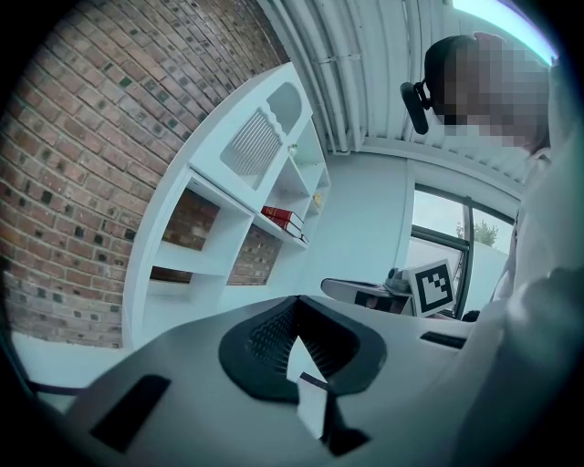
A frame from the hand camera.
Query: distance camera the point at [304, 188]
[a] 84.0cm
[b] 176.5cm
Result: [a]
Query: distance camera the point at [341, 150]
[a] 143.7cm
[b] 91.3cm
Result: [a]
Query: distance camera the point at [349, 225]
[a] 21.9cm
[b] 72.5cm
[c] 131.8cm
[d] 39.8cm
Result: [c]
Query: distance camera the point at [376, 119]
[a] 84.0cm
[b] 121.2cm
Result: [b]
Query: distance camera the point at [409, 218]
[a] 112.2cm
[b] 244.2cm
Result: [a]
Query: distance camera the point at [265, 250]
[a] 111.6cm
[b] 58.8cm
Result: [a]
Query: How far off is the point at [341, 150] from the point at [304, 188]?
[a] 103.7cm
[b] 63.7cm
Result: [a]
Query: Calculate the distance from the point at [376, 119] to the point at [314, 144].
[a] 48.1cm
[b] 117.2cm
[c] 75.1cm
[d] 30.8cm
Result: [b]
